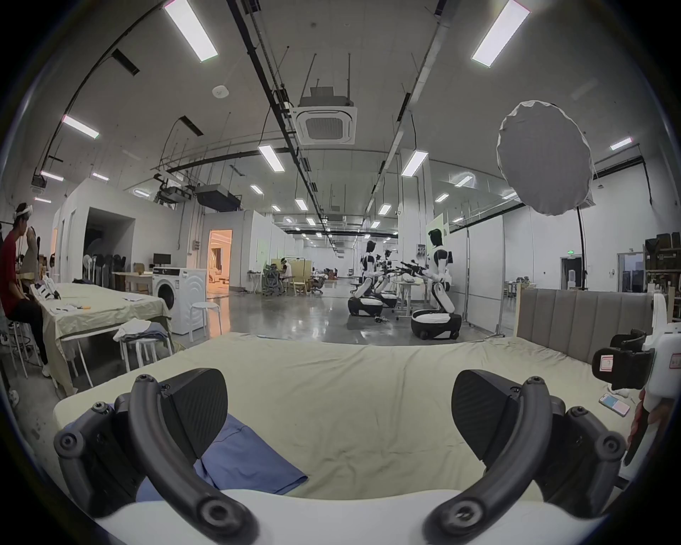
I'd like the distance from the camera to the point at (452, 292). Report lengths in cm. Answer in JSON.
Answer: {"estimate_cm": 375.2}
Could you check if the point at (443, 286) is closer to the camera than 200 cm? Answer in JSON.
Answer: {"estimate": false}
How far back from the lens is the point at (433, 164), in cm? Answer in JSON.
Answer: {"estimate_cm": 663.9}
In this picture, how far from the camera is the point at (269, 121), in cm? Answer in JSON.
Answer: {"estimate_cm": 444.1}
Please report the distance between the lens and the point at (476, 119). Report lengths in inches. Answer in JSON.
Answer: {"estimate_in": 141.8}
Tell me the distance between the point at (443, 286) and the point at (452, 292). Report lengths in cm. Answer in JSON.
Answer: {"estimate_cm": 142.7}
